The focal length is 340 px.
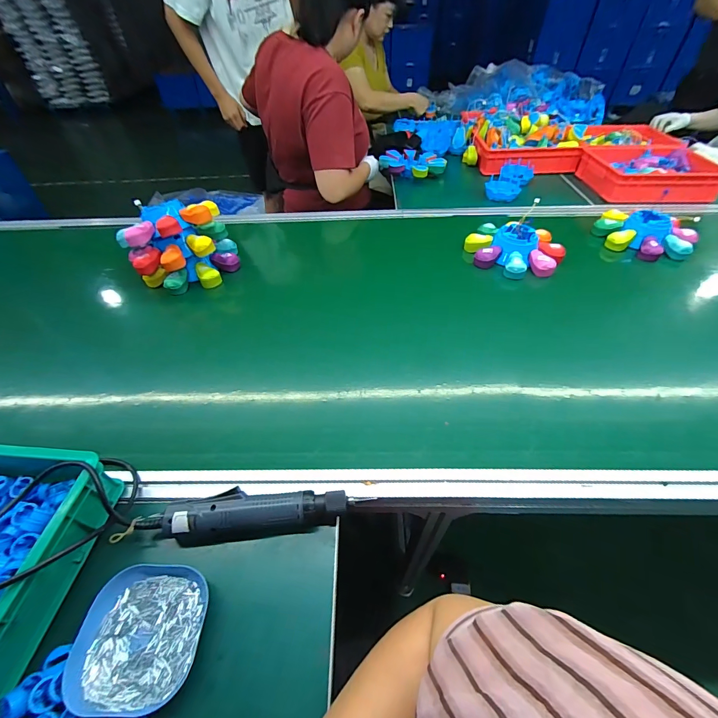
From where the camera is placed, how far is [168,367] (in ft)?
5.657

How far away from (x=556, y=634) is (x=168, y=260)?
0.888 m

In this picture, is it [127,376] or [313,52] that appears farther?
[127,376]

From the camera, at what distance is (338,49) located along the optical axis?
1.023m

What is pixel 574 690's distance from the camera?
0.567ft

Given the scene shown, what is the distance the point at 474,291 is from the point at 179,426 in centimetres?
157.0

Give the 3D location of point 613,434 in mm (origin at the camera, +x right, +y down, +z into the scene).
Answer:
(383, 114, 519)

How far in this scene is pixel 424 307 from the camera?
82.89 inches

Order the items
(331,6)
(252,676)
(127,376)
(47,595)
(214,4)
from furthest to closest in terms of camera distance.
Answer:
(127,376) > (214,4) > (331,6) > (47,595) > (252,676)

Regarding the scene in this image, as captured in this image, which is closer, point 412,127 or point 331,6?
point 331,6

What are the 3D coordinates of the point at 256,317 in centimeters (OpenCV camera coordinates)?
(-74.7, -29.9, 249.9)

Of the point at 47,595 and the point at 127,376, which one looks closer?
the point at 47,595

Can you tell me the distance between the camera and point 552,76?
2.047 m

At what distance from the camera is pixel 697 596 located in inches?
42.32

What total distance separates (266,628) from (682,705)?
0.364 meters

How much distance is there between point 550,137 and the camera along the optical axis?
130.4 centimetres

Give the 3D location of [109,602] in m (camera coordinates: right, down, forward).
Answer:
(-0.288, 0.280, 0.397)

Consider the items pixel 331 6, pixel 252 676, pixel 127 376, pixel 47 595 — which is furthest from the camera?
pixel 127 376

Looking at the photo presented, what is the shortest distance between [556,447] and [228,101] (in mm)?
1760

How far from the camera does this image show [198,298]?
90.3 cm

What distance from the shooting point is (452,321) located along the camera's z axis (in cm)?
198.4

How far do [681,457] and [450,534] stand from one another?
2.242 ft

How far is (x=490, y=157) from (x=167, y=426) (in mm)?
1321
